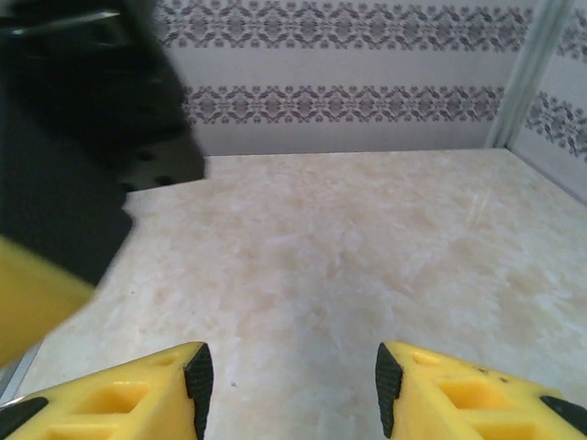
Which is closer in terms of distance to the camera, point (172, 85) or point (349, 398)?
point (172, 85)

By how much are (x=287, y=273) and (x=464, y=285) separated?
200 millimetres

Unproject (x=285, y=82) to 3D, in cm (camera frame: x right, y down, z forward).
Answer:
(-1.4, -25.6, 64.9)

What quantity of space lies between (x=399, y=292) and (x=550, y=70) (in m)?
0.56

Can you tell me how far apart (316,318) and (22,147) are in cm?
31.2

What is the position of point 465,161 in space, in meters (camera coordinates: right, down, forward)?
(0.315, -0.114, 0.657)

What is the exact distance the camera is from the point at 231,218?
19.45 inches

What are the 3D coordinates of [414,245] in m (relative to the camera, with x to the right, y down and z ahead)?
(0.154, 0.027, 0.460)

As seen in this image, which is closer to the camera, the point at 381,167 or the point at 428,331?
the point at 428,331

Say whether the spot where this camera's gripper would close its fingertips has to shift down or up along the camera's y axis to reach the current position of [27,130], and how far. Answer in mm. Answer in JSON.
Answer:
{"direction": "up", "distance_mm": 58}

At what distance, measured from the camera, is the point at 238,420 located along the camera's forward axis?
28.0 centimetres

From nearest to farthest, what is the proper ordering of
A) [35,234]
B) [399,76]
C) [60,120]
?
1. [35,234]
2. [60,120]
3. [399,76]

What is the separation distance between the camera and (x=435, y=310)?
1.231 feet

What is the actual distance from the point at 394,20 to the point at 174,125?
61.9 cm

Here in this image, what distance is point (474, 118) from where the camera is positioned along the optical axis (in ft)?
2.42

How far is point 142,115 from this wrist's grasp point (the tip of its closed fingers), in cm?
9.1

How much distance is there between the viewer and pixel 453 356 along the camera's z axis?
13.05 inches

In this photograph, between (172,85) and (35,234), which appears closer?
(35,234)

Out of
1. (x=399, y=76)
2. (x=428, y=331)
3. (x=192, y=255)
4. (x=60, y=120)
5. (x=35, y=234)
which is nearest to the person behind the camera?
(x=35, y=234)

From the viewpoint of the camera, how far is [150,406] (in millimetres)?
62

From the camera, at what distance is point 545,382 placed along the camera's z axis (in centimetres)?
31.2

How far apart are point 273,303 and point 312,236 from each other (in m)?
0.12

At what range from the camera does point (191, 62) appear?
610mm

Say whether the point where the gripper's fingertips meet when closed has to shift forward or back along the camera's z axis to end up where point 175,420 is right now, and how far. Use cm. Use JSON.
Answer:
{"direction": "back", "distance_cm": 2.5}

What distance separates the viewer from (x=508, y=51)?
0.66m

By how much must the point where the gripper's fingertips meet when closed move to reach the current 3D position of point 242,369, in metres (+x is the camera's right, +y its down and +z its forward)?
(-0.045, 0.093, 0.221)

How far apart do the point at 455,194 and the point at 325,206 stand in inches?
8.34
